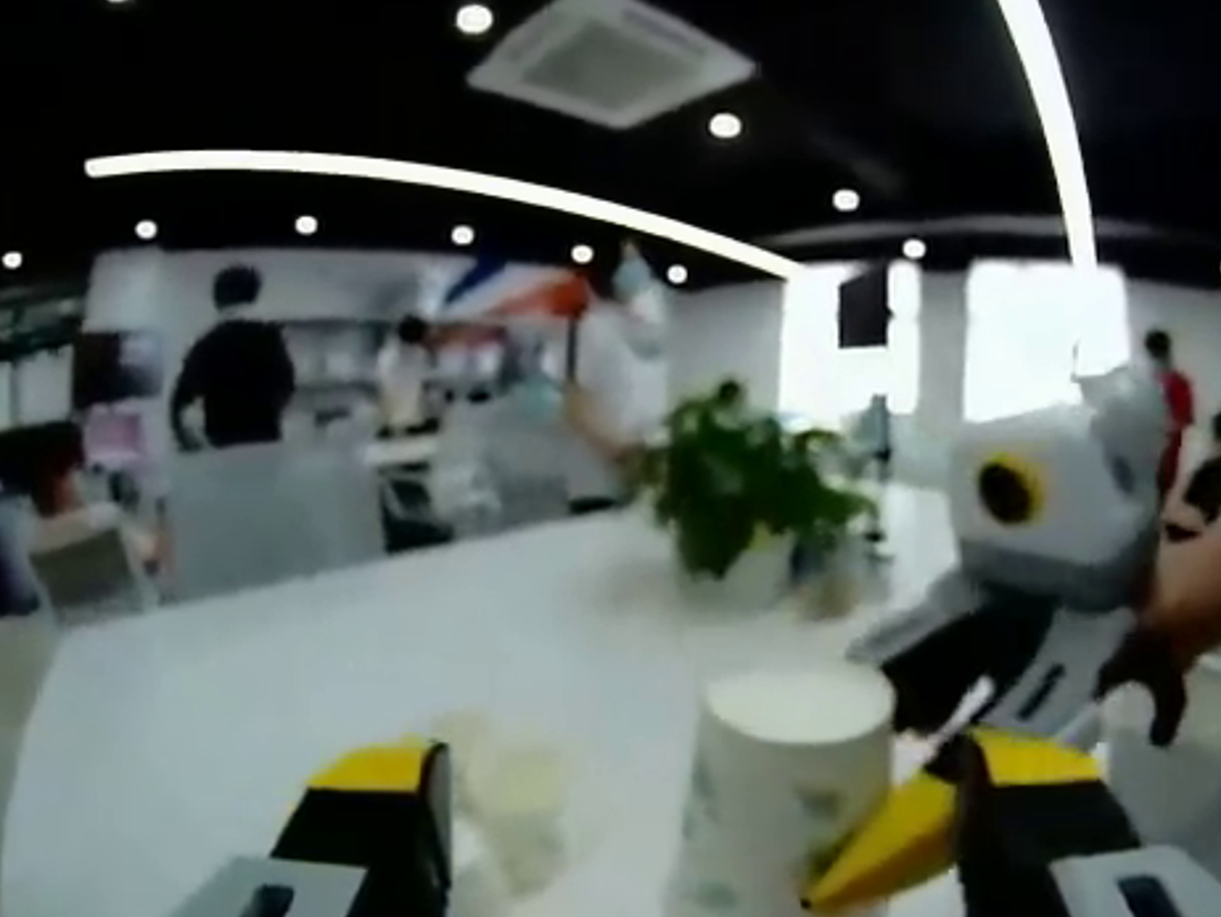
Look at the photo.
Which way in the image, up or down, should the robot move the potted plant to put it at the paper cup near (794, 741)? Answer: down
If the fingers spread to 20 cm, is the potted plant too wide for them? Answer: yes
which way must the paper cup travel sideways to end up centred in the photo? Answer: left
